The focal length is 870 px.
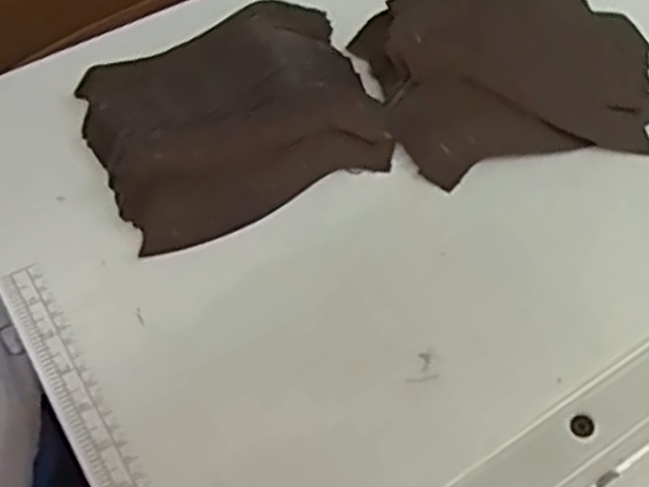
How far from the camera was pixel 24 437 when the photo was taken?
0.62 meters

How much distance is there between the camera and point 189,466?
435 mm

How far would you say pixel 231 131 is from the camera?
20.59 inches

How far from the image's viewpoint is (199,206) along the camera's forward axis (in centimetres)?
51.3

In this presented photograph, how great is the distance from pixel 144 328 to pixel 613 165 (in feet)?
0.98

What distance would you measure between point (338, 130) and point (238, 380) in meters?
0.17

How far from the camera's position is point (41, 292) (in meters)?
0.50

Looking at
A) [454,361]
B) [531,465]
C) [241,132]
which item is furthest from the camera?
[241,132]

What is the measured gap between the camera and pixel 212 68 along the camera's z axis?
555 mm

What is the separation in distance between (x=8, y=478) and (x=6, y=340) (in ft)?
0.32

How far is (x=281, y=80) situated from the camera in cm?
53.8

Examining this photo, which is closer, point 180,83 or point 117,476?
point 117,476

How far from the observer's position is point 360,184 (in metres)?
0.54

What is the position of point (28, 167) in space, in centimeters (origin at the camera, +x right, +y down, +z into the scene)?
(-18.4, -4.8, 54.4)

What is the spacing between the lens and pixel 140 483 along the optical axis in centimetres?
43.1

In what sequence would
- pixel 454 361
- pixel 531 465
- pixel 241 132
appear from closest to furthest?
pixel 531 465 → pixel 454 361 → pixel 241 132

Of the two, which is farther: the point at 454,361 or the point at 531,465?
the point at 454,361

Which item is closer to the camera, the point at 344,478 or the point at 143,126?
the point at 344,478

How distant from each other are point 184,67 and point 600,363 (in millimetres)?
316

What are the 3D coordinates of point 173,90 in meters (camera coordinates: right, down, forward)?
(-0.096, -0.097, 0.552)

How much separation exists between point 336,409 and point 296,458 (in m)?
0.03

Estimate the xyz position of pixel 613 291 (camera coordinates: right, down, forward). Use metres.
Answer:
(0.163, 0.027, 0.484)

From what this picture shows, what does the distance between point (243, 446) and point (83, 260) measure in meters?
0.15
